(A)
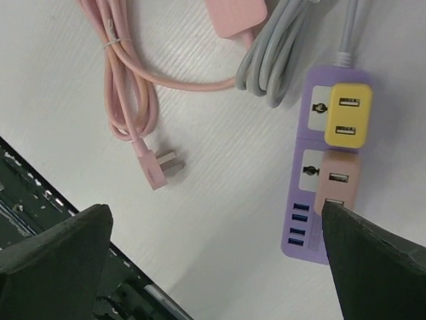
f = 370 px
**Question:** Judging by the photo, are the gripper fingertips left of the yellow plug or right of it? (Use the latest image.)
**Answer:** left

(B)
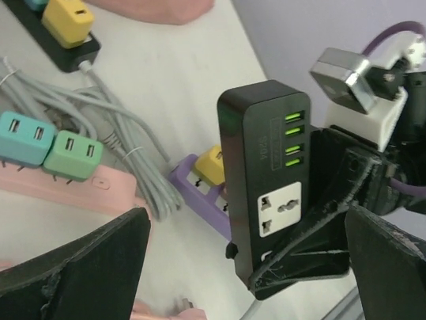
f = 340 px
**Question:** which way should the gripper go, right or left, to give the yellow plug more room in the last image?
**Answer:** right

